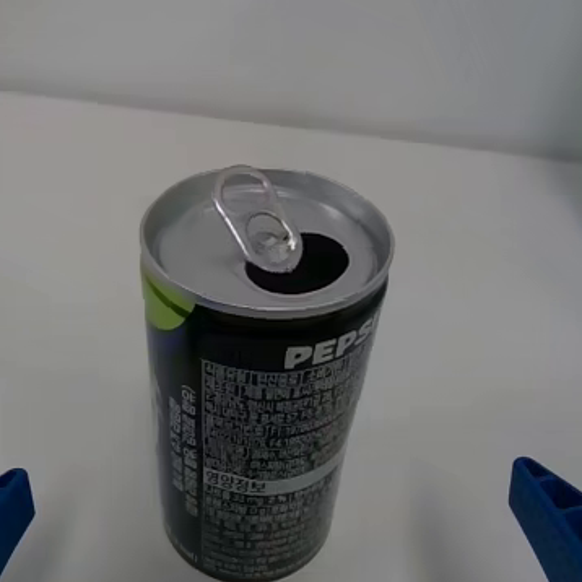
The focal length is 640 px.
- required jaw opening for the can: 4.6 cm
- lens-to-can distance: 11.5 cm
